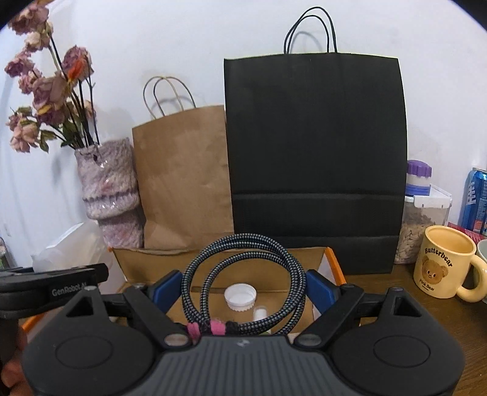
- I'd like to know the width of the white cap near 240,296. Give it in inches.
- roughly 1.6 in
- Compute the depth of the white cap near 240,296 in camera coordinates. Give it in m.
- roughly 0.280 m
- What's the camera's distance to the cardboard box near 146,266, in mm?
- roughly 323 mm
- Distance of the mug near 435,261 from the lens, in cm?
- roughly 22.3 cm
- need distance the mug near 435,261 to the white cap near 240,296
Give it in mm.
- roughly 274 mm
